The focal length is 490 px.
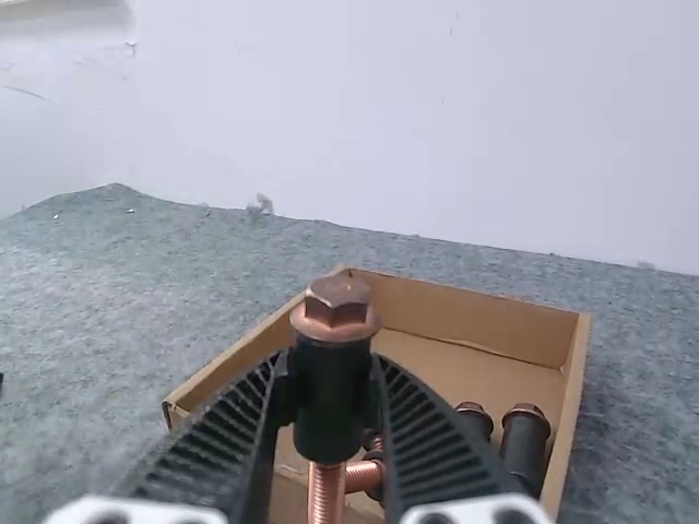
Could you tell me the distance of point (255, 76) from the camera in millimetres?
478

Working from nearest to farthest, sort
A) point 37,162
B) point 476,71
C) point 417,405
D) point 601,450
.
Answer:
point 417,405 → point 601,450 → point 476,71 → point 37,162

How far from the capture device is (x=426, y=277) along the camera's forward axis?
38.4 cm

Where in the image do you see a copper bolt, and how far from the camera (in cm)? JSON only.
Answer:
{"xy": [338, 309], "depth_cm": 10.2}

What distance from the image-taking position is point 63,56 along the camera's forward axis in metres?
0.589

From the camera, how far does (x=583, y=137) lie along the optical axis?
36.6cm

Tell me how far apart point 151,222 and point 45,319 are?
0.658 feet

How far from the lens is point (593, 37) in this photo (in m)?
0.339

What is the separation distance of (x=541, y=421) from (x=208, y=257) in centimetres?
32.8

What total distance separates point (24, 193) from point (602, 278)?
796 mm

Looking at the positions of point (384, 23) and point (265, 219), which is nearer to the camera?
point (384, 23)

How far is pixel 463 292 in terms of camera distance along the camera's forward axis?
27.9 cm

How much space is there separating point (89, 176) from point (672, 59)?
2.159ft

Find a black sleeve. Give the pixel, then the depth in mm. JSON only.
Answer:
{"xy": [329, 405], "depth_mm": 109}

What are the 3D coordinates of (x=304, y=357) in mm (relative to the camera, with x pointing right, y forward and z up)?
(-12, 107, -21)

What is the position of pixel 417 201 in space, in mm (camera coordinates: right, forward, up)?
(53, 449, 56)

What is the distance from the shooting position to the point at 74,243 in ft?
1.656

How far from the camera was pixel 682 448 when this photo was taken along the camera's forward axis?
220mm

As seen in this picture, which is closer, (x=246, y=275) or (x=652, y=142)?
(x=652, y=142)
